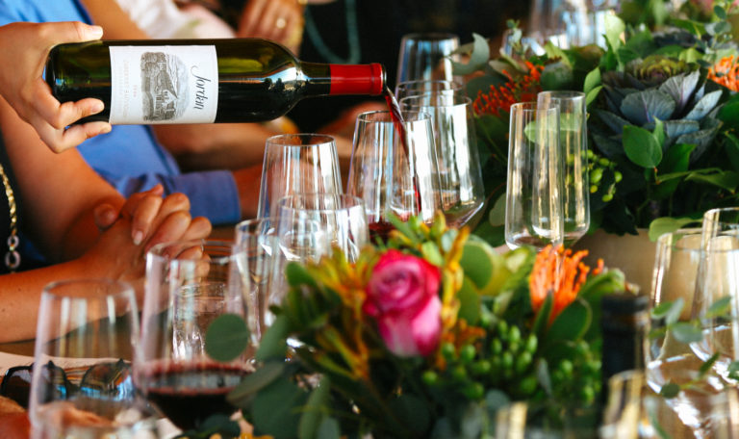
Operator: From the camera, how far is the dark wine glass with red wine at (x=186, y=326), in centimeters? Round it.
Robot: about 89 cm
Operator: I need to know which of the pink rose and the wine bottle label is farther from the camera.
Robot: the wine bottle label
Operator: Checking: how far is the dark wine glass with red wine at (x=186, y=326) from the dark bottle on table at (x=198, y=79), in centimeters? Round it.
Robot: about 29 cm
